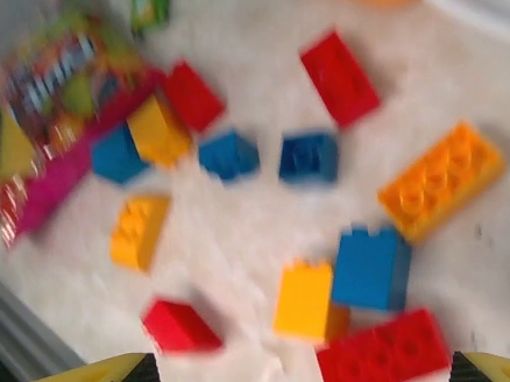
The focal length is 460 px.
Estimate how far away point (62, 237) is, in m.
0.42
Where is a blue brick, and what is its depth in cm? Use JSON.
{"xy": [370, 273], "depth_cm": 23.5}
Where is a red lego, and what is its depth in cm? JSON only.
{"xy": [379, 358], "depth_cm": 22.9}
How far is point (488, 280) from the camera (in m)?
0.24
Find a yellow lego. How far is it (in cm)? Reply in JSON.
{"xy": [459, 168], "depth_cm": 24.3}
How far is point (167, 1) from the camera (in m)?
0.45
